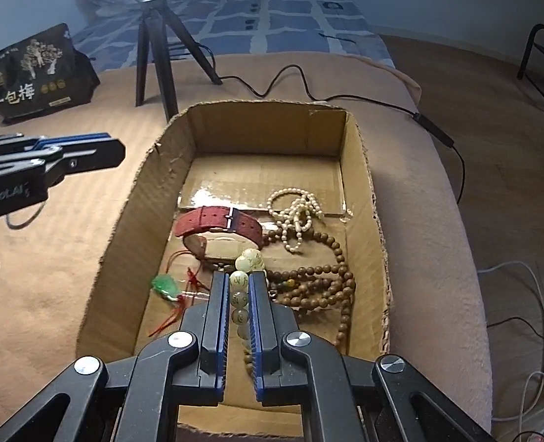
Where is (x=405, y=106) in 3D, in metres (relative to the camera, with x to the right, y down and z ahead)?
(0.194, -0.158, 0.382)

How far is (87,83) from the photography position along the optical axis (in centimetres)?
41.2

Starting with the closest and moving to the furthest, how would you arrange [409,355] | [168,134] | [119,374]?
[119,374] → [409,355] → [168,134]

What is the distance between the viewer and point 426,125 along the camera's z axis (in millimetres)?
356

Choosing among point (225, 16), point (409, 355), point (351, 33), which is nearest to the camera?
point (409, 355)

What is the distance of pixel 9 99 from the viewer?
0.37m

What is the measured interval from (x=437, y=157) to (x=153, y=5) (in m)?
0.38

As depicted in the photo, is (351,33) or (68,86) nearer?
(68,86)

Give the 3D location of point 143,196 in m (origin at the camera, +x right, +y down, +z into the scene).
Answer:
(-0.102, -0.019, 0.226)

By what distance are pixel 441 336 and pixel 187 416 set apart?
19.6 cm

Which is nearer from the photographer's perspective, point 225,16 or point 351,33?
point 351,33

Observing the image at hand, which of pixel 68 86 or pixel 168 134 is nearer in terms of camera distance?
pixel 168 134

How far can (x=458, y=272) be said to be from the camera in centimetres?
23.9

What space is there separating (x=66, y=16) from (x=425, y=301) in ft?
4.25

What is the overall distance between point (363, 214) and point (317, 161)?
0.347 ft

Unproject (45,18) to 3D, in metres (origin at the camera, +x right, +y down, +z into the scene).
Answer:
(-0.747, -0.683, 0.634)

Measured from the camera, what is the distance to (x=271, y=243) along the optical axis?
0.25 m

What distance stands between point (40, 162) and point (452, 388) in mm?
299

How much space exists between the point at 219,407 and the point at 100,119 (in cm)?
41.6

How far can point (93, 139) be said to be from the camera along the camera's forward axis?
0.16 metres

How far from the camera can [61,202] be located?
0.29 meters

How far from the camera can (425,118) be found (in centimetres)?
35.6

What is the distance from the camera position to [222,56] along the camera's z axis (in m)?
0.48
